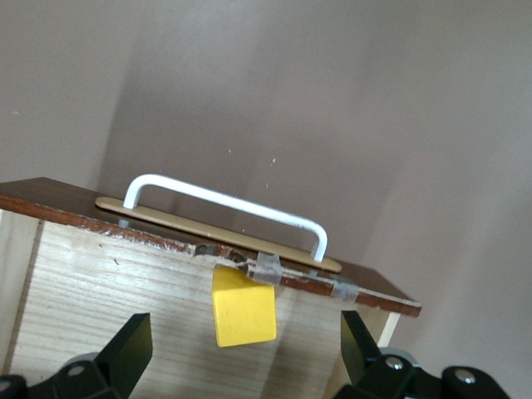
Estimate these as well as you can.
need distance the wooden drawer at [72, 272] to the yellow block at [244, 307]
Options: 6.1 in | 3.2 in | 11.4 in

6.1 in

